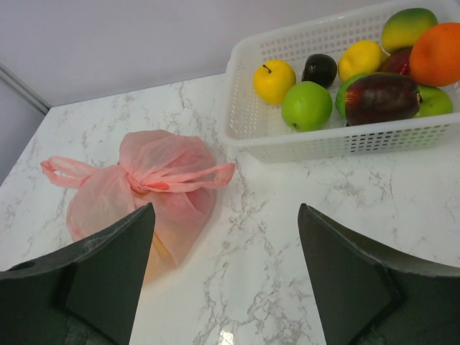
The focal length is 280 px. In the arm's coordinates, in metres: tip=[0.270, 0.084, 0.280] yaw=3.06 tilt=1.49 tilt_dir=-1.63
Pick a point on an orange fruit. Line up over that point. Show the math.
Orange fruit: at (435, 55)
Spot straight below the gripper: (297, 304)
Error right in the image ≈ 0.222 m
Error up in the image ≈ 0.240 m
Image right, in the arm's axes = (cos(yaw), sin(yaw)) = (cos(3.06), sin(3.06)) = (-0.997, 0.082)
Image up, in the arm's axes = (-sin(yaw), cos(yaw)) = (-0.082, -0.997)
Move = error right × image right + error up × image up = 0.222 × (-0.997, 0.082) + 0.240 × (-0.082, -0.997) = (-0.241, -0.221) m
Goal = tip + move = (0.270, 0.084) + (-0.241, -0.221) = (0.029, -0.137) m
Distance to move = √((-0.241)² + (-0.221)²) = 0.327 m
Lined up already (within 0.02 m)? 0.327 ≥ 0.02, so no
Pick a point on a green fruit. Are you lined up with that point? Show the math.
Green fruit: at (307, 103)
Spot straight below the gripper: (297, 304)
Error right in the image ≈ 0.067 m
Error up in the image ≈ 0.265 m
Image right, in the arm's axes = (cos(yaw), sin(yaw)) = (cos(3.06), sin(3.06)) = (-0.997, 0.082)
Image up, in the arm's axes = (-sin(yaw), cos(yaw)) = (-0.082, -0.997)
Move = error right × image right + error up × image up = 0.067 × (-0.997, 0.082) + 0.265 × (-0.082, -0.997) = (-0.089, -0.259) m
Goal = tip + move = (0.270, 0.084) + (-0.089, -0.259) = (0.181, -0.175) m
Distance to move = √((-0.089)² + (-0.259)²) = 0.274 m
Lined up (within 0.02 m)? 0.274 ≥ 0.02, so no
